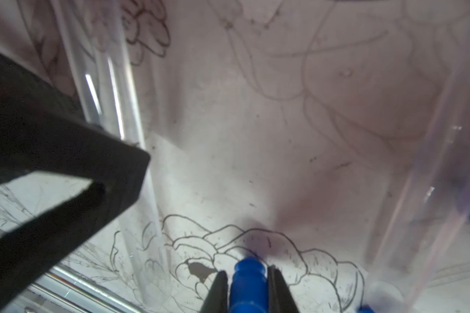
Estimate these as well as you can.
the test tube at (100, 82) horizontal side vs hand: left
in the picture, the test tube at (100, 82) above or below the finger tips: above
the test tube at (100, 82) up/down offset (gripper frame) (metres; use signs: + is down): -0.070
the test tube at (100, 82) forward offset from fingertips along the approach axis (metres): 0.015
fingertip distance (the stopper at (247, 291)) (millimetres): 6
